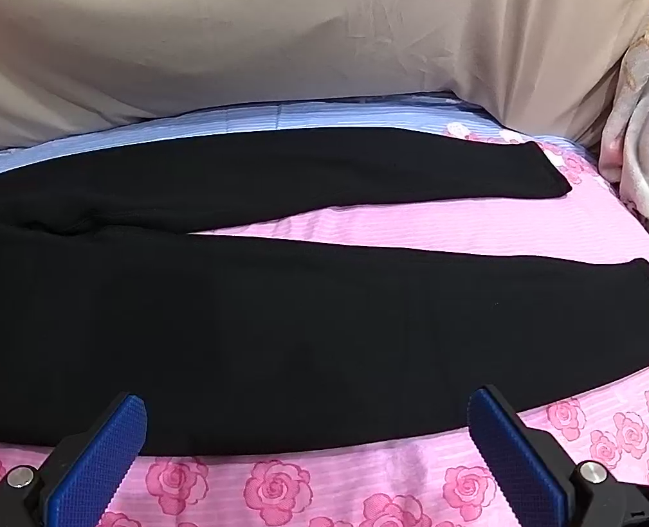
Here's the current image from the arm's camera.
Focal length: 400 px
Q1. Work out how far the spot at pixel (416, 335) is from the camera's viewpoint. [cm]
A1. 27.0

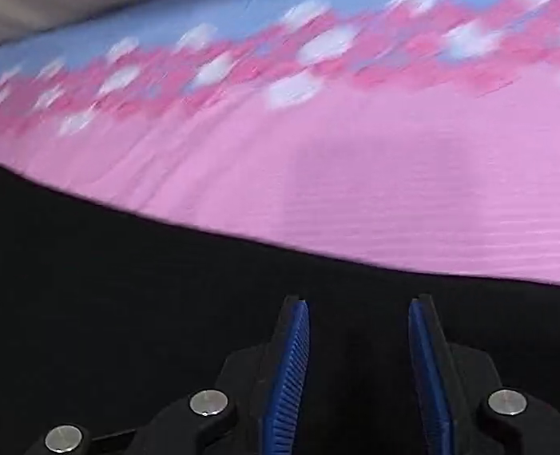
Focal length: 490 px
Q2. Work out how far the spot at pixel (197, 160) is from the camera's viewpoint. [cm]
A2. 23.9

